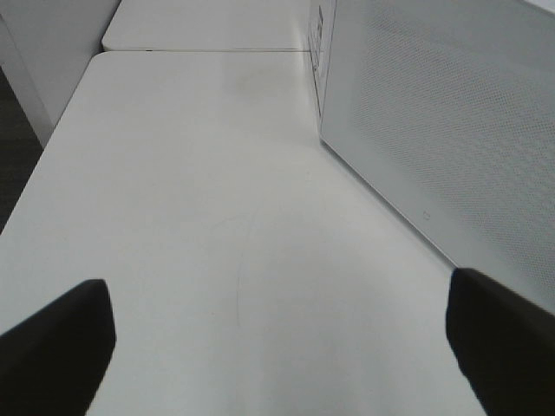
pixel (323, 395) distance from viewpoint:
34.0 centimeters
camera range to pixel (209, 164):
52.0 centimeters
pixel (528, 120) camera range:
28.8 centimeters
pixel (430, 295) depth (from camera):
40.3 centimeters
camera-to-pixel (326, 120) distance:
50.9 centimeters
